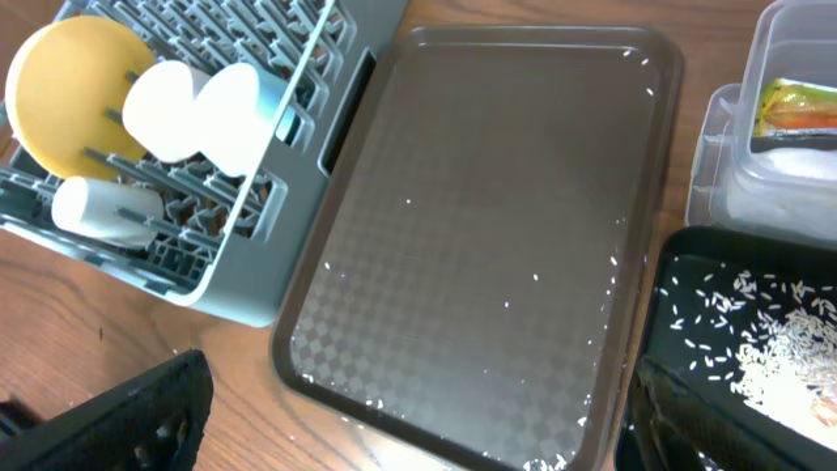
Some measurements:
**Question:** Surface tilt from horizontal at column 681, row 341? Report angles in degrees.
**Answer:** 0

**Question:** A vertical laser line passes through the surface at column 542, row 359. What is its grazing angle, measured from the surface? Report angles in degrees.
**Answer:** 90

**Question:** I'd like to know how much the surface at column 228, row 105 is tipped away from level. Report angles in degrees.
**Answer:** 6

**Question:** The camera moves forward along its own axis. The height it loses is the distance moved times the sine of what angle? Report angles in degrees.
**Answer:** 63

